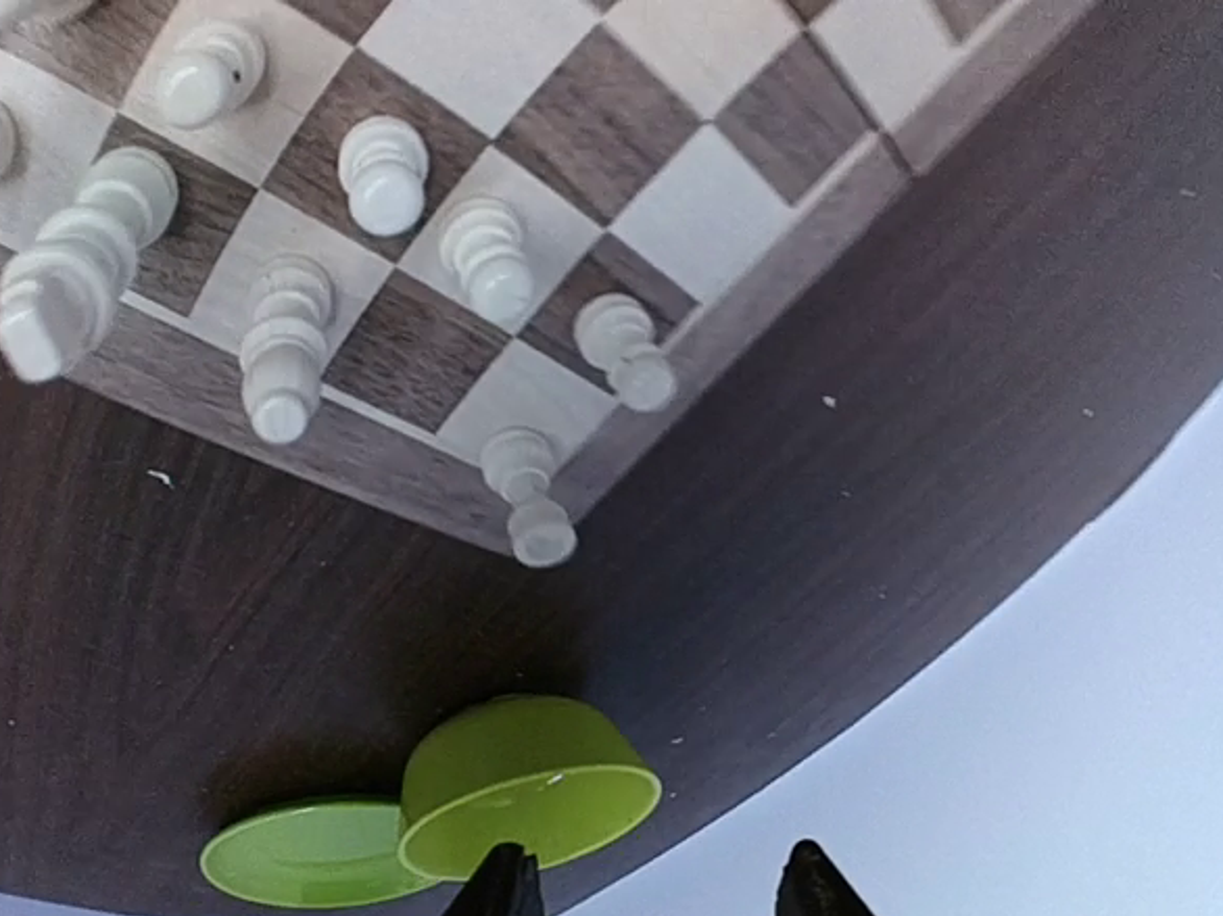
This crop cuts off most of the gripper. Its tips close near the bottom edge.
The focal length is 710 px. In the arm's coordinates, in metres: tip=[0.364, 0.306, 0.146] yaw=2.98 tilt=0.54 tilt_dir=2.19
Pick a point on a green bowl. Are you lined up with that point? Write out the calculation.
Green bowl: at (537, 773)
Spot straight below the gripper: (476, 439)
Error right in the image ≈ -0.012 m, ignoring height (the point only appears right of the landing spot because of the viewpoint)
Error up in the image ≈ -0.127 m
Image right, in the arm's axes = (cos(yaw), sin(yaw)) = (cos(2.98), sin(2.98)) = (-0.987, 0.161)
Image up, in the arm's axes = (-sin(yaw), cos(yaw)) = (-0.161, -0.987)
Move = error right × image right + error up × image up = -0.012 × (-0.987, 0.161) + (-0.127) × (-0.161, -0.987) = (0.032, 0.123) m
Target = tip + move = (0.364, 0.306) + (0.032, 0.123) = (0.396, 0.429) m
Length of the move = √(0.032² + 0.123²) = 0.127 m
Lined up (within 0.02 m)? 0.127 ≥ 0.02, so no
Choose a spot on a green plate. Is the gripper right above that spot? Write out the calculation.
Green plate: at (309, 854)
Spot straight below the gripper: (476, 439)
Error right in the image ≈ -0.152 m
Error up in the image ≈ -0.261 m
Image right, in the arm's axes = (cos(yaw), sin(yaw)) = (cos(2.98), sin(2.98)) = (-0.987, 0.161)
Image up, in the arm's axes = (-sin(yaw), cos(yaw)) = (-0.161, -0.987)
Move = error right × image right + error up × image up = -0.152 × (-0.987, 0.161) + (-0.261) × (-0.161, -0.987) = (0.192, 0.233) m
Target = tip + move = (0.364, 0.306) + (0.192, 0.233) = (0.556, 0.539) m
Length of the move = √(0.192² + 0.233²) = 0.302 m
Lined up (within 0.02 m)? 0.302 ≥ 0.02, so no
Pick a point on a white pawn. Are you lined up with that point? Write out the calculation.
White pawn: at (211, 71)
Spot straight below the gripper: (476, 439)
Error right in the image ≈ -0.031 m
Error up in the image ≈ 0.093 m
Image right, in the arm's axes = (cos(yaw), sin(yaw)) = (cos(2.98), sin(2.98)) = (-0.987, 0.161)
Image up, in the arm's axes = (-sin(yaw), cos(yaw)) = (-0.161, -0.987)
Move = error right × image right + error up × image up = -0.031 × (-0.987, 0.161) + 0.093 × (-0.161, -0.987) = (0.016, -0.097) m
Target = tip + move = (0.364, 0.306) + (0.016, -0.097) = (0.380, 0.209) m
Length of the move = √(0.016² + (-0.097)²) = 0.098 m
Lined up (within 0.02 m)? 0.098 ≥ 0.02, so no
